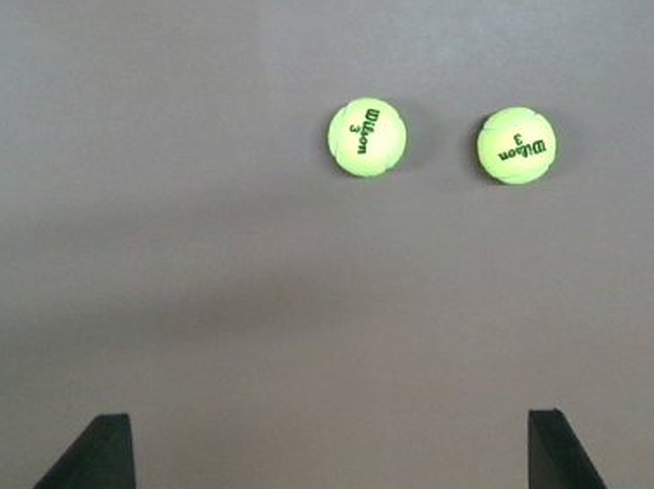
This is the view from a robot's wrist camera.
[request] Let's figure out how wide the tennis ball located at column 365, row 129 is. Answer in m. Leave out the unit.
[reply] 0.07
